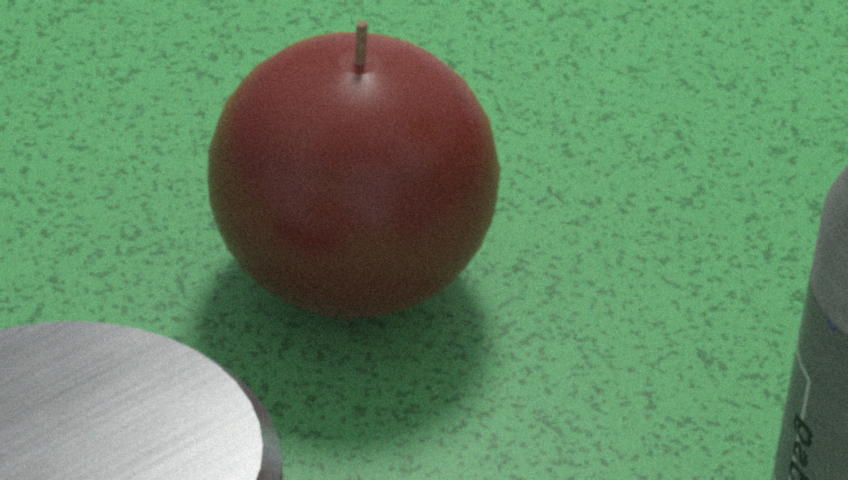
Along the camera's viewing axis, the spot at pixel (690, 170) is 67.6 centimeters out.
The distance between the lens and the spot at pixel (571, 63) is 71.2 centimeters.
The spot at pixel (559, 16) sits 73.0 centimeters from the camera.
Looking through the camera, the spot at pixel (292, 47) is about 60.6 centimeters away.
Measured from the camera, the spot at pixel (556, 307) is 62.8 centimeters away.
